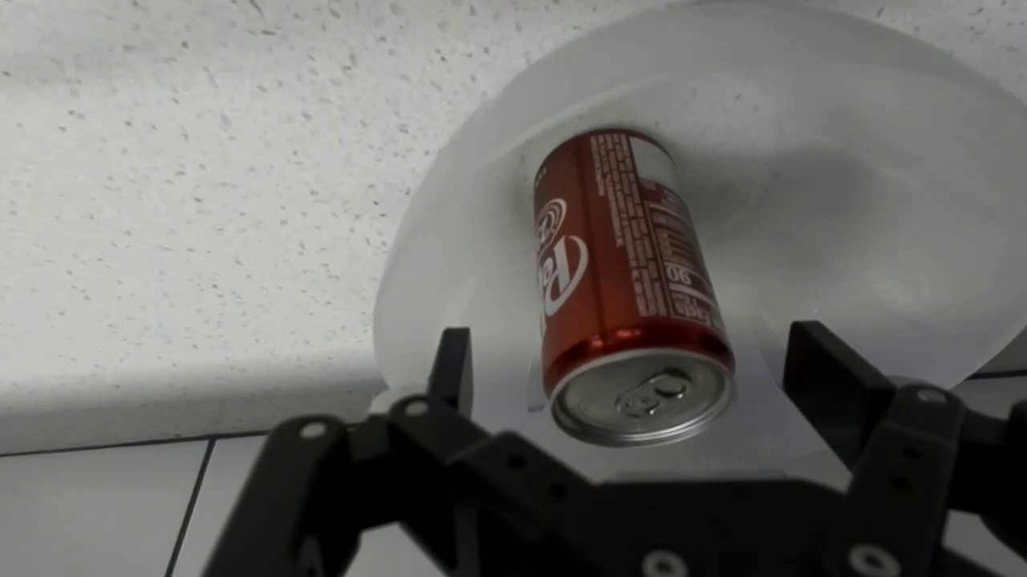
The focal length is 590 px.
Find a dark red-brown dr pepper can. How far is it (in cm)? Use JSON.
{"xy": [618, 240], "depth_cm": 17.9}
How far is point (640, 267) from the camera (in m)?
0.171
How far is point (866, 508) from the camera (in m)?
0.077
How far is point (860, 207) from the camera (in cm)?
24.1
